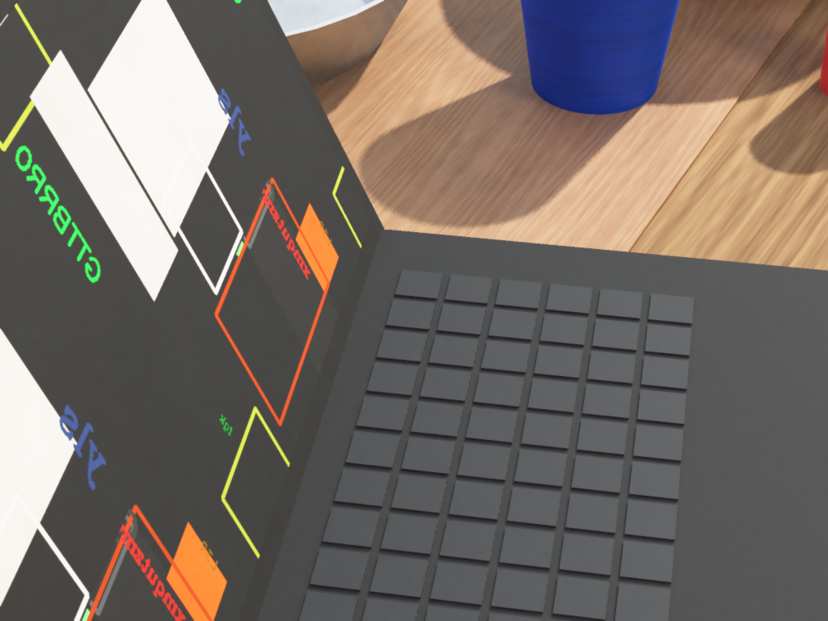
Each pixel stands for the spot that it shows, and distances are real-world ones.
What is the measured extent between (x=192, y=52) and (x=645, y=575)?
22.5cm

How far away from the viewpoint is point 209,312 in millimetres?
578

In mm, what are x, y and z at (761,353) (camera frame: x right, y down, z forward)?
(125, 16, 664)

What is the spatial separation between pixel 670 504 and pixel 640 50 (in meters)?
0.264

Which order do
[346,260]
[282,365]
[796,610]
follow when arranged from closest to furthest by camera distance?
[796,610] → [282,365] → [346,260]

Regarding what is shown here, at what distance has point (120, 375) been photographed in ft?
1.708

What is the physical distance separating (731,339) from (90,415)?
266 mm

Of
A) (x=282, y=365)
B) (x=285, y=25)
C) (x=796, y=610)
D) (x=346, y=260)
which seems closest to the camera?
(x=796, y=610)

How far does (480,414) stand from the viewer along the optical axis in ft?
2.087

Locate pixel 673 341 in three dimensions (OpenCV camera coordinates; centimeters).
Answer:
(9.4, 1.1, 66.8)

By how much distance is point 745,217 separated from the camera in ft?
2.483

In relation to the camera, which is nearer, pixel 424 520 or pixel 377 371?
pixel 424 520

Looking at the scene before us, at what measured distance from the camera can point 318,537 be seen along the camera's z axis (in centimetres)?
59.0

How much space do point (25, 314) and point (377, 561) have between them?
0.153 m

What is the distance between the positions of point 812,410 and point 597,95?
222 mm

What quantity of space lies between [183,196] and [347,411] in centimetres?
10.5

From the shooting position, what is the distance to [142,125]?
56.6cm

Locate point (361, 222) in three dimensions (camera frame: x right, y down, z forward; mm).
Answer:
(-20, -34, 708)

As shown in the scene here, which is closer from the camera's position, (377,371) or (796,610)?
(796,610)

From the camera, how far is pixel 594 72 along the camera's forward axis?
80.1cm

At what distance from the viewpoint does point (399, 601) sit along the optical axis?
1.862 ft

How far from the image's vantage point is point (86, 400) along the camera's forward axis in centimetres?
50.1
